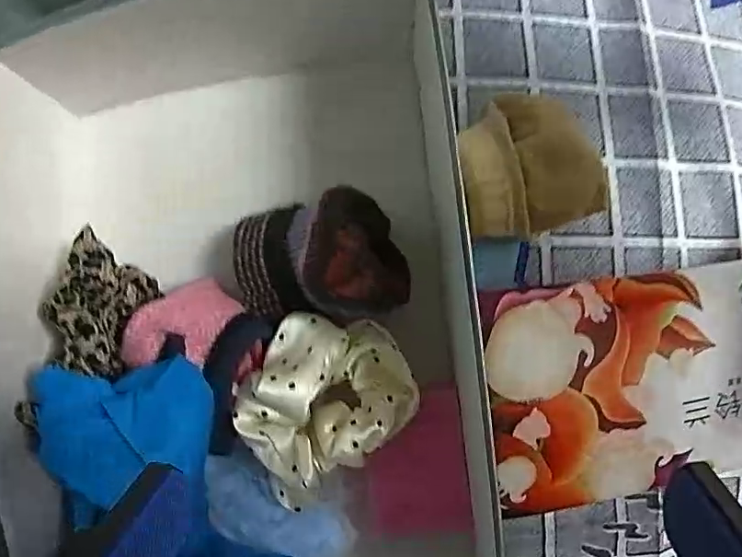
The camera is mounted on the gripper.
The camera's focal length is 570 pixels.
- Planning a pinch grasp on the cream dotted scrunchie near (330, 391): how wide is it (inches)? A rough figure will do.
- 3in.
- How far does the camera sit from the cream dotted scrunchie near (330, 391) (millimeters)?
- 235mm.
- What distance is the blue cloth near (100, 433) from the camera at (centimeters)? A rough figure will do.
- 19cm.
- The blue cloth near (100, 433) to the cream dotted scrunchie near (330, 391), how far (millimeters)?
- 98mm.
